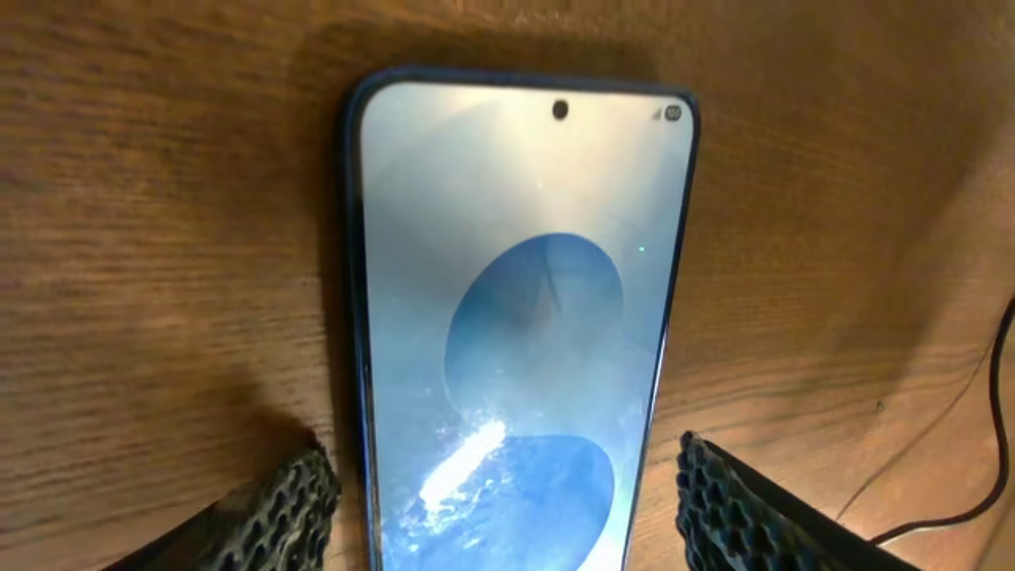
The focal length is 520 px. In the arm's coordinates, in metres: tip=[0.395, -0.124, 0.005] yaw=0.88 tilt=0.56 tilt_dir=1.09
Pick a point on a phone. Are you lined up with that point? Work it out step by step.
Phone: at (508, 516)
Where the gripper would land: (474, 435)
Offset right in the picture ≈ 0.009 m
Offset up in the picture ≈ -0.025 m
Picture right, in the arm's axes = (cos(yaw), sin(yaw)) = (cos(0.88), sin(0.88)) = (0.637, 0.771)
Picture up, in the arm's axes = (-sin(yaw), cos(yaw)) = (-0.771, 0.637)
Move = offset right × picture right + offset up × picture up = 0.009 × (0.637, 0.771) + (-0.025) × (-0.771, 0.637) = (0.025, -0.009) m
Goal = tip + move = (0.395, -0.124) + (0.025, -0.009) = (0.420, -0.133) m
Distance to move = √(0.025² + (-0.009)²) = 0.027 m
Lined up (within 0.02 m)? 0.027 ≥ 0.02, so no
